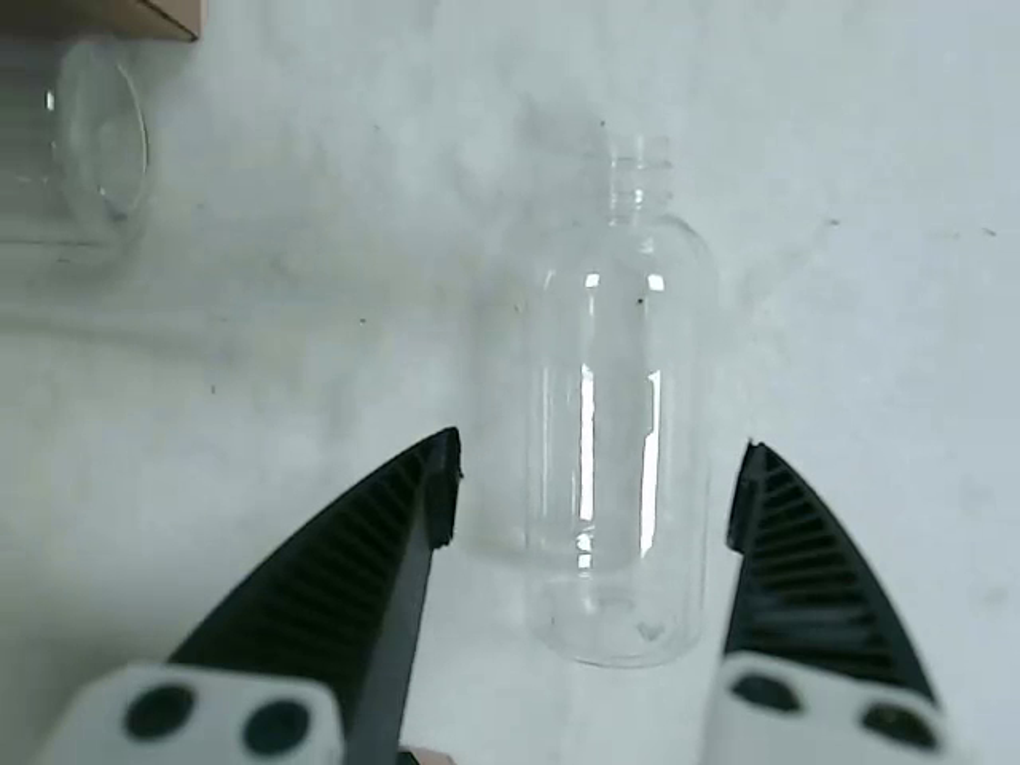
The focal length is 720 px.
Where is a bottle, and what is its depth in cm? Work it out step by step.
Pixel: (622, 306)
Edges: (608, 665), (628, 138)
Size in the image = sqrt((628 - 608)**2 + (665 - 138)**2) = 527 px
True size ~ 14.1 cm
Distance = focal length * true size / size in the image = 720 * 14.1 / 527 = 19.3 cm
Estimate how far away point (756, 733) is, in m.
0.07
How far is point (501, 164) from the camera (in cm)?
17.3
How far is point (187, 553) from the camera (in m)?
0.19
